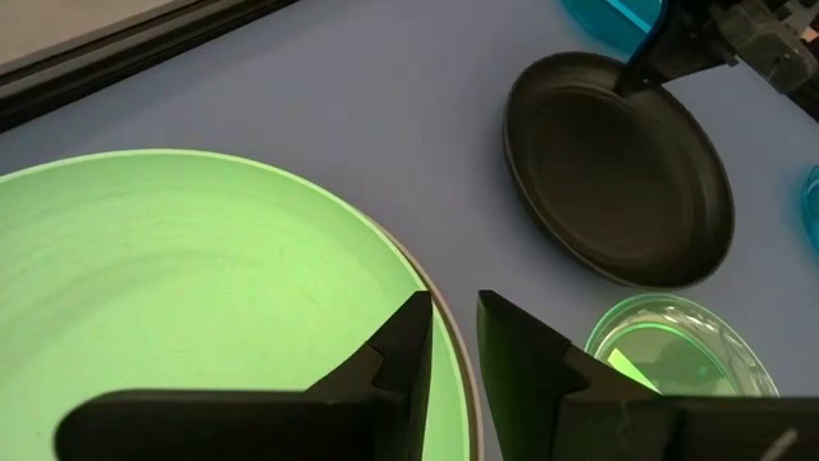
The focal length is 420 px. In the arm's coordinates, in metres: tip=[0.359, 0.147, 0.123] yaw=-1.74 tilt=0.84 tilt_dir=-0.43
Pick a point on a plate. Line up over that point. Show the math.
Plate: pixel (614, 167)
Spot straight below the gripper: (363, 373)
Error right in the image ≈ 0.191 m
Error up in the image ≈ 0.164 m
Image right, in the arm's axes = (cos(yaw), sin(yaw)) = (cos(-1.74), sin(-1.74)) = (-0.168, -0.986)
Image up, in the arm's axes = (-sin(yaw), cos(yaw)) = (0.986, -0.168)
Move = error right × image right + error up × image up = 0.191 × (-0.168, -0.986) + 0.164 × (0.986, -0.168) = (0.130, -0.216) m
Goal = tip + move = (0.359, 0.147) + (0.130, -0.216) = (0.489, -0.069) m
Length of the move = √(0.130² + (-0.216)²) = 0.252 m
Lined up before the move (within 0.02 m)? 0.252 ≥ 0.02, so no
